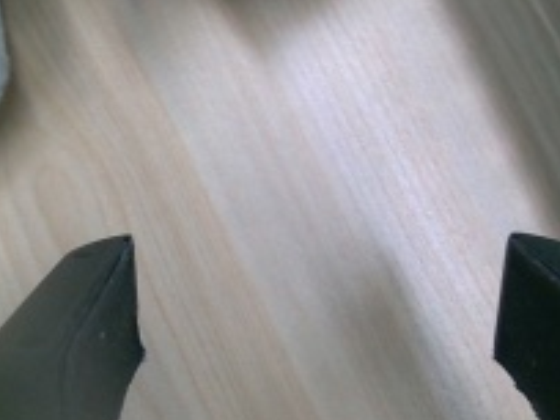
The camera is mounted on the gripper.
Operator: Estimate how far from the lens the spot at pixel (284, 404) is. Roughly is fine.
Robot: 145 mm
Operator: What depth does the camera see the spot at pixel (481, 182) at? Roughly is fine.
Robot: 149 mm
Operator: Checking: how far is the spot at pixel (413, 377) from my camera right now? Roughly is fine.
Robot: 145 mm
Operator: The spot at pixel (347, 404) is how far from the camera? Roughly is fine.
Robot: 145 mm
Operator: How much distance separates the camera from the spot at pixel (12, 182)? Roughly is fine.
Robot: 151 mm
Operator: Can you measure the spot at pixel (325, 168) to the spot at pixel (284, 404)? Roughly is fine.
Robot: 59 mm
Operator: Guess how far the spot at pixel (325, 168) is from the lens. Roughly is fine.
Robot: 150 mm
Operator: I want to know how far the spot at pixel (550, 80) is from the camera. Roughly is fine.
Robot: 151 mm
